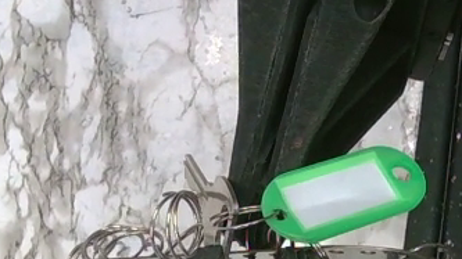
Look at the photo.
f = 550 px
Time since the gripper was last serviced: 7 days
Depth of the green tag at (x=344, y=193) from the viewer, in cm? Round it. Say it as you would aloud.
Fourteen centimetres.
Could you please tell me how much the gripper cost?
Sorry, I can't tell from the photo.
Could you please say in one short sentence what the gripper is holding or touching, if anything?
A green tag and metal rings are right by the gripper, but it isn't clear whether it is holding them.
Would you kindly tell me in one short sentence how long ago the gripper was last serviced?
The gripper was last serviced 7 days ago.
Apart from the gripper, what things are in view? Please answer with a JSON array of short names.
["green tag with a white label", "metal rings", "key", "white and grey marble-patterned surface"]
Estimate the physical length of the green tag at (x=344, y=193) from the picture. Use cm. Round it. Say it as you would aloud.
Four centimetres.
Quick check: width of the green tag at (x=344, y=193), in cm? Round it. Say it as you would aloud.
Two centimetres.
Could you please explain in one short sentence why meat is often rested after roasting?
Resting helps the meat hold on to more of its juices when it is cut.
